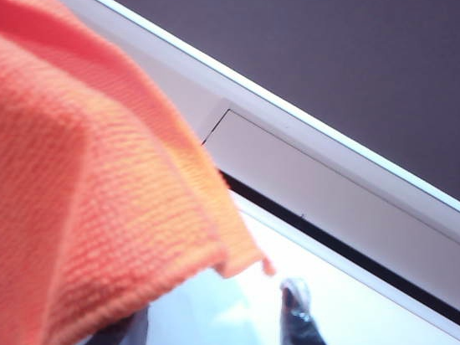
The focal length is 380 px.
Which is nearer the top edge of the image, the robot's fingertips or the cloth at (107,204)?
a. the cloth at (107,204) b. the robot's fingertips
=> a
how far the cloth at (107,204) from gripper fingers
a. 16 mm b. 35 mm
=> b
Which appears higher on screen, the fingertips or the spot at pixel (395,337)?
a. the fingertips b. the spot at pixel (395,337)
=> a
